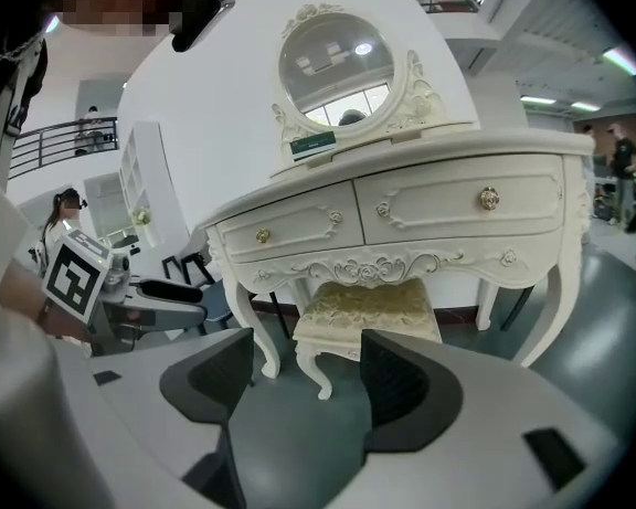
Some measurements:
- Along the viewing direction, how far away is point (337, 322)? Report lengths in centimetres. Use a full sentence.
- Point (337, 322) is at a depth of 37.7 cm.
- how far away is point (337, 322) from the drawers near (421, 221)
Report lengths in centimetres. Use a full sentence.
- The direct distance between the drawers near (421, 221) and point (337, 322) works out to 27.9 cm.
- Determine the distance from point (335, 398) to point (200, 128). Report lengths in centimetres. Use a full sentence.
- Between point (335, 398) and point (200, 128), the distance is 153.9 cm.
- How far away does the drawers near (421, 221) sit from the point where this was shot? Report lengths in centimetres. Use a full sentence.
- In this image, the depth of the drawers near (421, 221) is roughly 23.3 cm.
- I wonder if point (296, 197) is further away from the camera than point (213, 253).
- No
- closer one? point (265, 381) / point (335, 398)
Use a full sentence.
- Checking point (265, 381) against point (335, 398), the one with less depth is point (335, 398).
